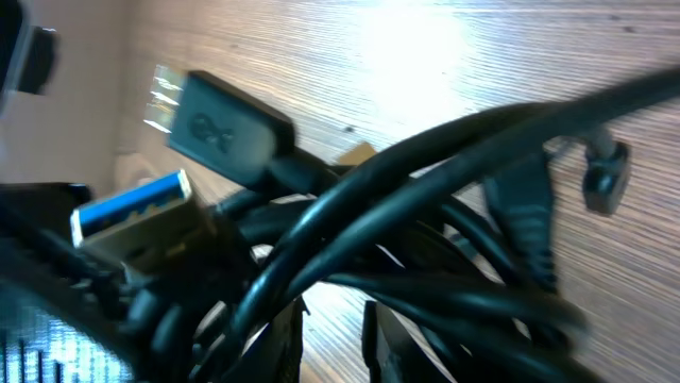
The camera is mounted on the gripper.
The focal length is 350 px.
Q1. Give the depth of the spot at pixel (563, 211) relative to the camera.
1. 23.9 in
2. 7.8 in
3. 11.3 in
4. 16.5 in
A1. 2

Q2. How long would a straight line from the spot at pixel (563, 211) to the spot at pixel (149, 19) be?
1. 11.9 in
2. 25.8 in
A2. 2

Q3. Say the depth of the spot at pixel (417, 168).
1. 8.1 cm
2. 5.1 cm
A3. 1

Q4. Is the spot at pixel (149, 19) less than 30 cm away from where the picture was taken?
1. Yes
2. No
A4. 2

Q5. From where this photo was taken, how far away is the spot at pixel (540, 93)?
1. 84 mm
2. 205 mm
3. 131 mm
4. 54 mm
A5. 2

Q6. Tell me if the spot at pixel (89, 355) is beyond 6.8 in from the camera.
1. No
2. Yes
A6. 1

